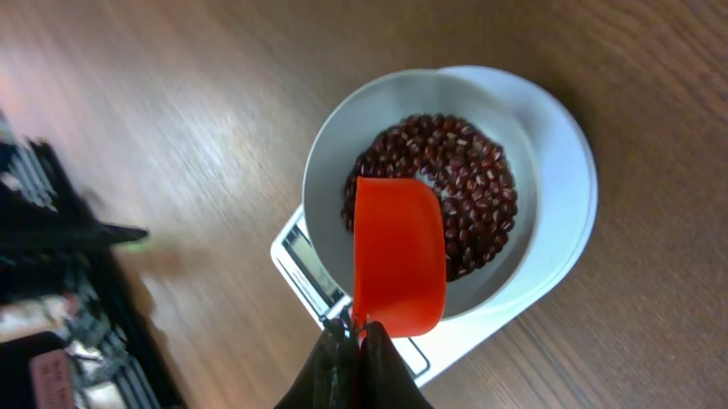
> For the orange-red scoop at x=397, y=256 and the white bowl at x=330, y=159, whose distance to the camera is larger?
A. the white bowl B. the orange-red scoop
A
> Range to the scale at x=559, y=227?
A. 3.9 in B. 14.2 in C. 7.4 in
C
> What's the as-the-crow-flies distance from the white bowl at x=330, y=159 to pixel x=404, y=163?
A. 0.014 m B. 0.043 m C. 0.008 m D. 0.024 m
B
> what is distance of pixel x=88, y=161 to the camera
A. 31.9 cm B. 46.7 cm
B
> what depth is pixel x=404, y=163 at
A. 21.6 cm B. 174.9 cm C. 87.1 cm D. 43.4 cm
A
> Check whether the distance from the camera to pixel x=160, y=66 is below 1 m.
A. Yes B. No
A
